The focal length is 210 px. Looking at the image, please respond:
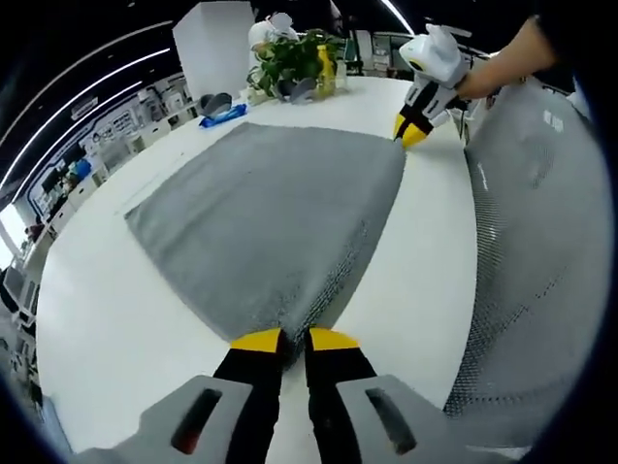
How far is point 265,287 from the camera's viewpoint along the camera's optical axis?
140mm

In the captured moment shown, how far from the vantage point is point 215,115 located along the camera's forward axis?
1.856 ft

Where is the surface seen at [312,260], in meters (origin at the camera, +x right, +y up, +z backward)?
(0.003, -0.021, -0.152)

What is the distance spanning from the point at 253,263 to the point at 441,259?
15.3cm

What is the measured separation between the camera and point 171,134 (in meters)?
0.744

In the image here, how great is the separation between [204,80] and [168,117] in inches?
43.88

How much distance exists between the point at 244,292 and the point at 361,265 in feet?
0.289

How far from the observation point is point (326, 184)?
220mm

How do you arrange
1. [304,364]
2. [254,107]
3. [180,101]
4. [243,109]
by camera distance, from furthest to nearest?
[180,101], [254,107], [243,109], [304,364]

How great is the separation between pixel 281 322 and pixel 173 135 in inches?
37.92

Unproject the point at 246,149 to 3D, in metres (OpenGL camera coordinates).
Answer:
(-0.107, 0.145, -0.326)

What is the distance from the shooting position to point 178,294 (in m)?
0.148

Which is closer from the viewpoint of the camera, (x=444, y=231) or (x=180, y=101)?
(x=444, y=231)

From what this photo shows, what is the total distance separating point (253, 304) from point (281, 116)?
0.509 metres

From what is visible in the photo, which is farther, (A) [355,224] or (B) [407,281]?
(A) [355,224]

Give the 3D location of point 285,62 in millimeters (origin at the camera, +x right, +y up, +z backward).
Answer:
(-76, 598, -540)

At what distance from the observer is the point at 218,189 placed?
0.246 meters

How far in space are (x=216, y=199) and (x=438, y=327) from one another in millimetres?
256

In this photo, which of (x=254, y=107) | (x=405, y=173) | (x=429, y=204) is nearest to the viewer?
(x=429, y=204)

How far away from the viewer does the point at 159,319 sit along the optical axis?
0.133 m

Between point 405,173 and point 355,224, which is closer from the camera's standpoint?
point 355,224

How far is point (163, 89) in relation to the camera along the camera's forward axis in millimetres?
3624

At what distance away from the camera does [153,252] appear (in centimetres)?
18.5
